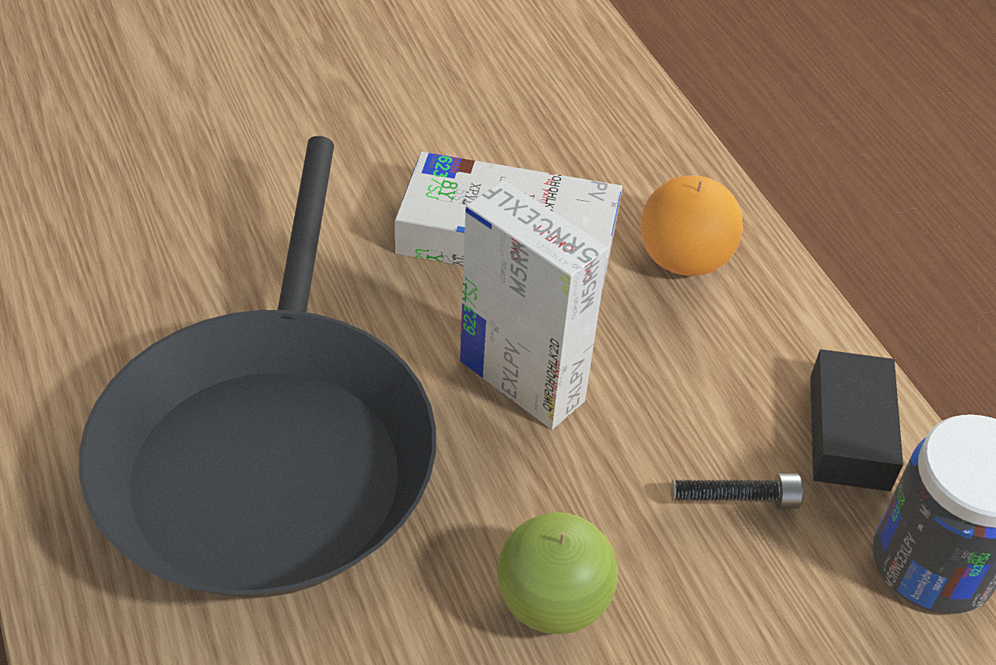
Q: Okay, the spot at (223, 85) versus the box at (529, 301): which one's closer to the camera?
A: The box at (529, 301)
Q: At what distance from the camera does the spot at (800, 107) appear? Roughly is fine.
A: 246 cm
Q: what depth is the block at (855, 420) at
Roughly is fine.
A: 95 cm
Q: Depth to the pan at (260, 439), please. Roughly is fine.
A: 95 cm
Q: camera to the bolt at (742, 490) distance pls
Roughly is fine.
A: 92 cm
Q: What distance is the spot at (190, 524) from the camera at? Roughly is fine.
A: 90 cm
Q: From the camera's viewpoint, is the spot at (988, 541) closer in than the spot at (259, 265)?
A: Yep
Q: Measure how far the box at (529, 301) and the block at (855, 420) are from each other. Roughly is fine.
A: 25 cm
